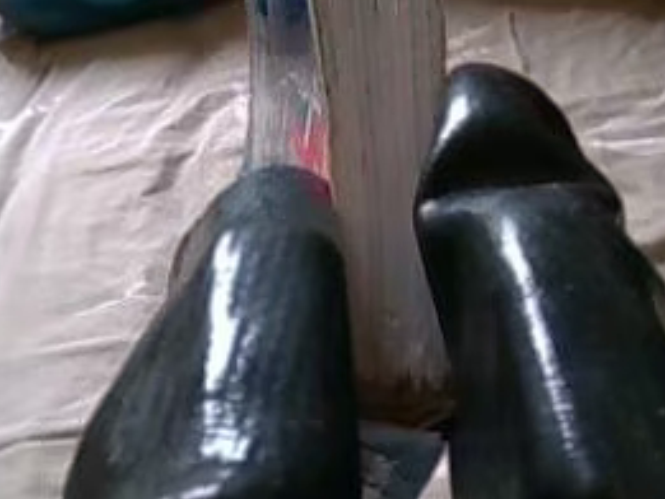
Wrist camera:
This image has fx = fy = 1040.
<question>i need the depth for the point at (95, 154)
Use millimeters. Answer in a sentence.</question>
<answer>Seen from the camera, the point at (95, 154) lies at a depth of 841 mm.</answer>
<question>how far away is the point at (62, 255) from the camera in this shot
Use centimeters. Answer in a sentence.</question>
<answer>In camera coordinates, the point at (62, 255) has a depth of 74.1 cm.</answer>
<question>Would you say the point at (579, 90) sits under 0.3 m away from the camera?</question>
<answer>No.</answer>
